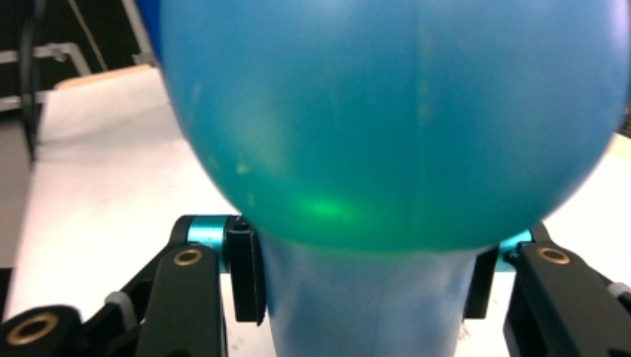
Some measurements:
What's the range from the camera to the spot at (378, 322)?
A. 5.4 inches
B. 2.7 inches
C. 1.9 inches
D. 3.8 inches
B. 2.7 inches

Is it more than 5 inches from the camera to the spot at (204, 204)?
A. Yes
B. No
A. Yes

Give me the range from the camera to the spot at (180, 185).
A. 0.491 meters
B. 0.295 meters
B. 0.295 meters

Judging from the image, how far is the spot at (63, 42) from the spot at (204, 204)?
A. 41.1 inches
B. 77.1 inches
B. 77.1 inches

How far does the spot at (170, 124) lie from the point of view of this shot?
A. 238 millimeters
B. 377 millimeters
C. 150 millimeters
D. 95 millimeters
B. 377 millimeters

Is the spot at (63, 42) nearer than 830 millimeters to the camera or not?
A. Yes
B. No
B. No

